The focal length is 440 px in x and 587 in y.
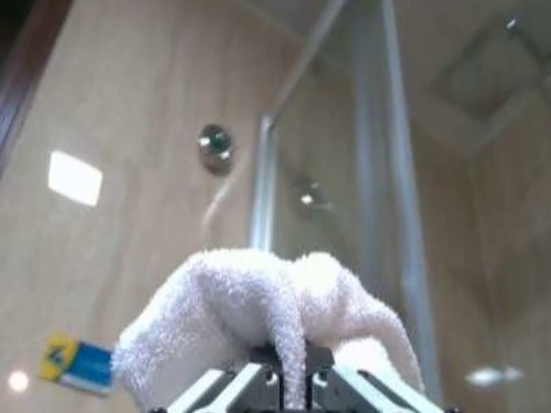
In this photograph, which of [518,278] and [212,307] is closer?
[212,307]

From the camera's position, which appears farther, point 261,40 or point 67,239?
point 261,40

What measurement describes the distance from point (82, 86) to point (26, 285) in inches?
15.80

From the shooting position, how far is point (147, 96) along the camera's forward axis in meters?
1.137

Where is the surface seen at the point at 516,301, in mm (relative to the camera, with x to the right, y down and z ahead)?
(766, 229, 1416)

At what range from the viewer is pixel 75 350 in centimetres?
80.8

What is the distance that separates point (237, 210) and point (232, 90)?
309mm

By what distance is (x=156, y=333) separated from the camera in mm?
226

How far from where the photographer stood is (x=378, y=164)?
0.734 m

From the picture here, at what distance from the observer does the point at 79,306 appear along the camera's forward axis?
0.844m

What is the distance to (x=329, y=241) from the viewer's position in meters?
0.875

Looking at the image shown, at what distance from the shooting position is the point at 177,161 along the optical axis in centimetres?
110.4

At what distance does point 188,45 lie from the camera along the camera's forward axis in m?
1.280

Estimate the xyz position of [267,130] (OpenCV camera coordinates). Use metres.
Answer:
(-0.024, -0.162, 1.248)

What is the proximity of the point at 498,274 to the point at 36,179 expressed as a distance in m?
1.405

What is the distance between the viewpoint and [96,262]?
89.6cm

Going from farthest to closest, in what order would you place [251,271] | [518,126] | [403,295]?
[518,126], [403,295], [251,271]

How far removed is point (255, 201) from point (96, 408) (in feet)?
1.767

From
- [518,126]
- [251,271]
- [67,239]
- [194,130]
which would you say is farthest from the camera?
[518,126]

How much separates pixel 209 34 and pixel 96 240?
63.8 centimetres

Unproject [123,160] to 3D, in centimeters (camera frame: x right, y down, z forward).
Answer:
(-35.7, -8.2, 102.5)

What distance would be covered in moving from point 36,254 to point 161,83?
48.6cm

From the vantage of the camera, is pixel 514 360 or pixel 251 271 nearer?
pixel 251 271
